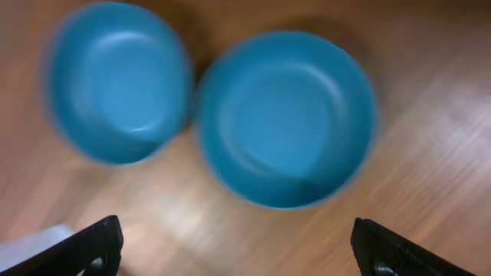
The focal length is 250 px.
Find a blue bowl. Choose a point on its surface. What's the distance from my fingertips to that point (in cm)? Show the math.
Where the fingertips would meet: pixel (242, 228), depth ≈ 9.5 cm
Blue bowl: pixel (287, 116), depth ≈ 32.5 cm
Ahead = object depth - fingertip depth = 32.5 - 9.5 = 23.0 cm
Right of the fingertips ≈ 5.8 cm
Down from the fingertips ≈ -6.2 cm
Total distance = √(ahead² + right² + down²) = √(23.0² + 5.8² + (-6.2)²) = 24.5 cm
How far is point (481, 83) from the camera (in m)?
0.288
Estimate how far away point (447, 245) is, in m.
0.313
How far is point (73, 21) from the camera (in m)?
0.313
